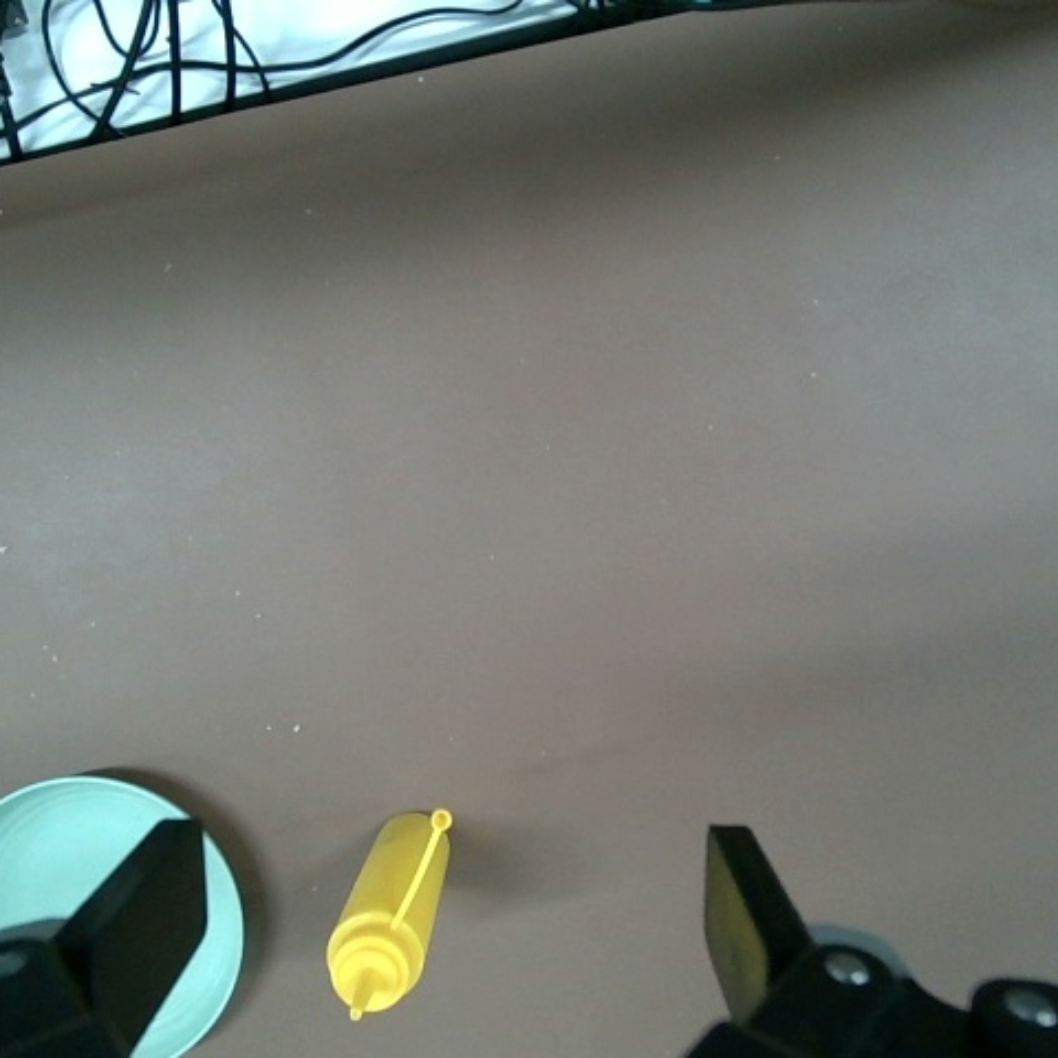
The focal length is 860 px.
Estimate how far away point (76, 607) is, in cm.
55.0
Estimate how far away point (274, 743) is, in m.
0.55
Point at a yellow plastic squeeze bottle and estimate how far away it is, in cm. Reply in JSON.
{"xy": [375, 953], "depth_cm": 40.4}
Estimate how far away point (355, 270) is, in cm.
53.8
